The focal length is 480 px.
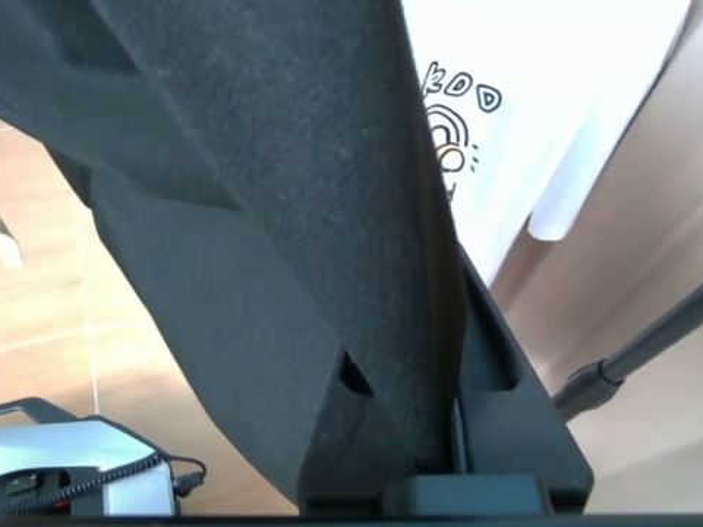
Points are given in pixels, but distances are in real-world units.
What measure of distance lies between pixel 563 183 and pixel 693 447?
0.39 metres

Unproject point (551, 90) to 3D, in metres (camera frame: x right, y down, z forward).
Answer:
(0.238, -0.207, 0.549)

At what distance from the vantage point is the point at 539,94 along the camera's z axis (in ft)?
1.83

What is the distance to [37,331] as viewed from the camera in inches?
47.98

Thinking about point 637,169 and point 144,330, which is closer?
point 637,169

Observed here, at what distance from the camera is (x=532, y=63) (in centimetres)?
53.9

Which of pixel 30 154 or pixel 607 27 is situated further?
pixel 30 154

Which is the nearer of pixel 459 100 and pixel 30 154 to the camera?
pixel 459 100

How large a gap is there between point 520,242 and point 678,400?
33.1 centimetres

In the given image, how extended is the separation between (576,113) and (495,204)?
0.539 feet

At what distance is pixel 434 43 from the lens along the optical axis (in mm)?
566

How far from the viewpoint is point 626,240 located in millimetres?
583

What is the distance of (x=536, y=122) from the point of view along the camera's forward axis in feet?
1.89

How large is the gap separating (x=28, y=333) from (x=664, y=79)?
4.603 ft

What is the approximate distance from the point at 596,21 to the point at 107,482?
983 millimetres

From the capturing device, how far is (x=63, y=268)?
133.2 centimetres

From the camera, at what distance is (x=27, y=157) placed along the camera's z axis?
1530mm

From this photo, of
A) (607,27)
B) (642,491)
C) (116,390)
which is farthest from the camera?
(116,390)

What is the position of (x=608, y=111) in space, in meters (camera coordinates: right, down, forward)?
(0.304, -0.179, 0.540)

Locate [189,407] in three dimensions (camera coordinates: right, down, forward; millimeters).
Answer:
(-393, 352, 1171)

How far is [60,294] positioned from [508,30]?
4.153ft

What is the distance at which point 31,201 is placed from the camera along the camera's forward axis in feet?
4.71

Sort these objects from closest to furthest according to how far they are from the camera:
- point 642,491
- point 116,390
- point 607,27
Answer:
point 607,27
point 642,491
point 116,390
